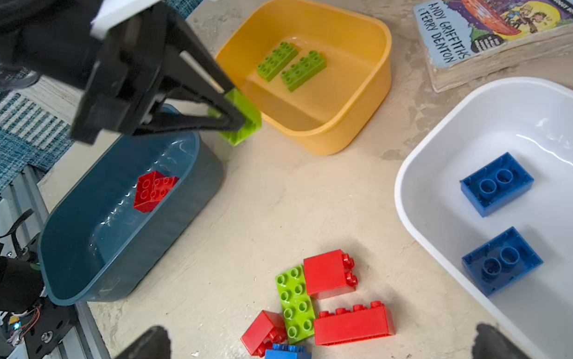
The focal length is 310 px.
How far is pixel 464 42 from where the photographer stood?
1.070 ft

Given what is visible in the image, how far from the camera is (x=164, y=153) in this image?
1.731 ft

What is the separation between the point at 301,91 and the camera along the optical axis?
45.5 cm

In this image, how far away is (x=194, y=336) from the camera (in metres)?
0.367

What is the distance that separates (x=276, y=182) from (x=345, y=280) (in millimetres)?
161

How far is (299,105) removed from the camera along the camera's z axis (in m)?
0.445

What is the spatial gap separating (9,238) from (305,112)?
0.578m

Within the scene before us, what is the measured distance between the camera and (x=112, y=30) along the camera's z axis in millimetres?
190

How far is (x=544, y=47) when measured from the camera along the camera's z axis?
0.958 feet

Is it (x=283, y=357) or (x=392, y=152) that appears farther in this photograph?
(x=392, y=152)

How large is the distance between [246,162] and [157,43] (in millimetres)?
251

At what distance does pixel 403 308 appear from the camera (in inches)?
11.04

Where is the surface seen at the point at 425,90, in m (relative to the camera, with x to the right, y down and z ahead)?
(0.170, -0.101, 0.360)

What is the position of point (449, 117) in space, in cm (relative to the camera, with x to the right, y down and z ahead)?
(14.5, -5.1, 26.1)

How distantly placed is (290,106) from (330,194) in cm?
15.2

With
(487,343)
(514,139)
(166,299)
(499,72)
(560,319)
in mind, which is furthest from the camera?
(166,299)

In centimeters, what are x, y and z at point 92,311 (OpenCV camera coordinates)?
(-25.4, 16.2, 45.1)

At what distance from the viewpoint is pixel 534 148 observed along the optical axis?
0.273m

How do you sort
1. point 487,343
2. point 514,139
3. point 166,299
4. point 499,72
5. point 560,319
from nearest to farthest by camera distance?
point 487,343, point 560,319, point 514,139, point 499,72, point 166,299

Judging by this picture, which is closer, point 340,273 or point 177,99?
point 177,99

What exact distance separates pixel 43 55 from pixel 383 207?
29.2 centimetres

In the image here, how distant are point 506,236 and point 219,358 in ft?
0.989

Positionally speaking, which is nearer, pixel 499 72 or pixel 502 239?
pixel 502 239
